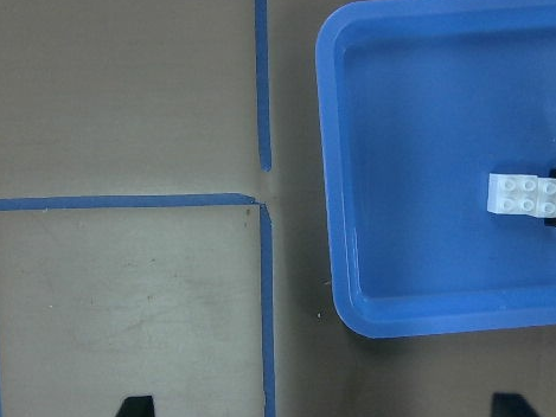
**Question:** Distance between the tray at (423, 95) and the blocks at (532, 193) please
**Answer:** 4.7 inches.

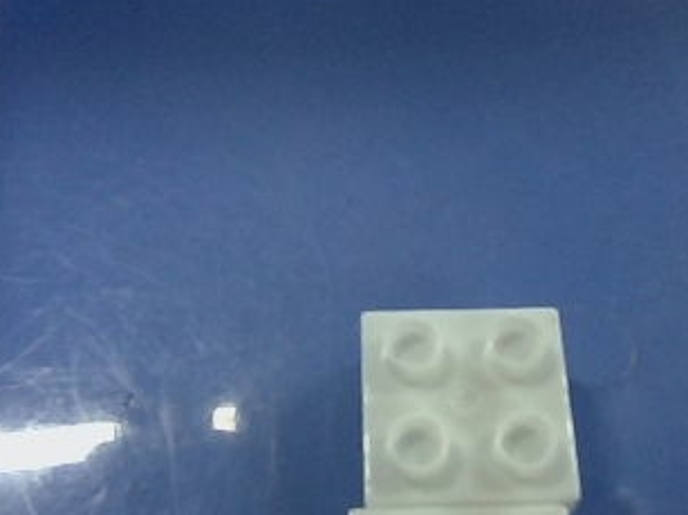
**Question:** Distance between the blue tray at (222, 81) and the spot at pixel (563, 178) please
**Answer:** 2.9 inches.

